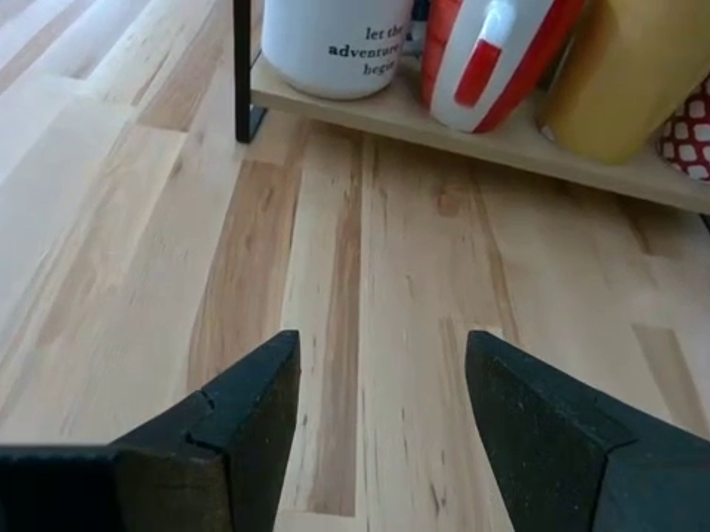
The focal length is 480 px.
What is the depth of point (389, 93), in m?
0.35
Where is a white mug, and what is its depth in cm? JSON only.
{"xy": [332, 39], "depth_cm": 30.1}
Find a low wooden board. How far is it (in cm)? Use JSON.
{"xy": [391, 116], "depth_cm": 33.9}
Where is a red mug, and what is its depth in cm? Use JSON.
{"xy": [496, 39], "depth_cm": 25.8}
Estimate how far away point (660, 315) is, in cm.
32.5
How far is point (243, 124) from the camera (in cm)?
35.0
